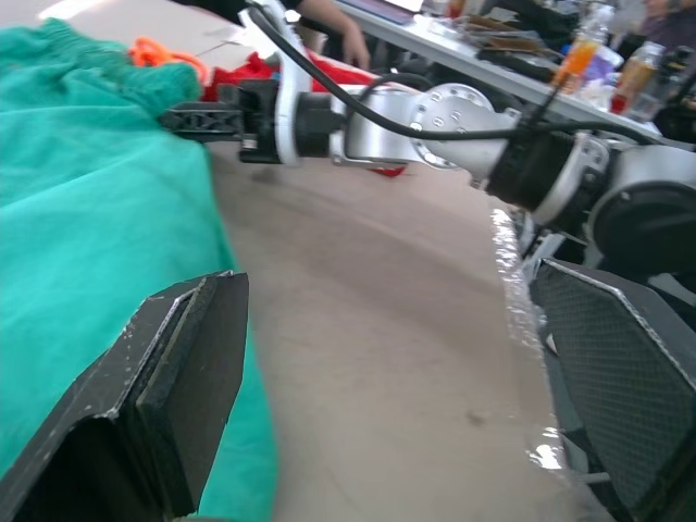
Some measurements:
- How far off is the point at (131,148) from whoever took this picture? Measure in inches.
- Roughly 10.9in
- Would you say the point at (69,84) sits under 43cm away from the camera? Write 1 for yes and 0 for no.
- 1
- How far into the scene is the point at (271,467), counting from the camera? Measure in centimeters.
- Roughly 16.7cm
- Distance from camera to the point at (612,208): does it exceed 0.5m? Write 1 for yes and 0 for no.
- 0
